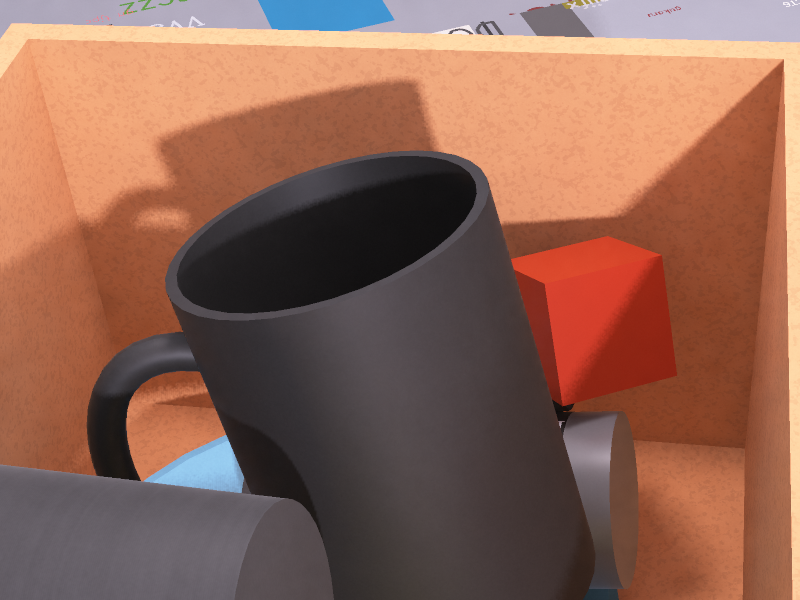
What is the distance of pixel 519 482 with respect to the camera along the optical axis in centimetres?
36.1

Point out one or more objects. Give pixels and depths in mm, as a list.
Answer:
- mug (375, 380): 333 mm

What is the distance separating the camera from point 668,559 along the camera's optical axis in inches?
20.17

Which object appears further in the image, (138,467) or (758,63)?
(138,467)

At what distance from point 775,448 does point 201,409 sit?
0.28 metres

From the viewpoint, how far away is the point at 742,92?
450 millimetres

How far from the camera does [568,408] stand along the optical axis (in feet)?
1.53

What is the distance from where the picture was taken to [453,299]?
33.5cm

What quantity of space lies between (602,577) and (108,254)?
0.719 feet

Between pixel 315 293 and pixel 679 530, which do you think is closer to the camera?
pixel 315 293

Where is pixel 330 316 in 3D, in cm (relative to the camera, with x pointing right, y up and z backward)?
(-1.5, -0.4, -32.5)

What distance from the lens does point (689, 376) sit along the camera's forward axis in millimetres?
530

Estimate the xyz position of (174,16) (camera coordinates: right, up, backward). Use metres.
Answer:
(-0.127, 0.160, -0.836)

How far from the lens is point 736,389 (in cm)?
53.0

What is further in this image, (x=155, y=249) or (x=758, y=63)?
(x=155, y=249)

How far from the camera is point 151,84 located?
19.26 inches

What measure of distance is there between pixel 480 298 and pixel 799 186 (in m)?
0.10

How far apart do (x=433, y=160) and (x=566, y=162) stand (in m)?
0.11
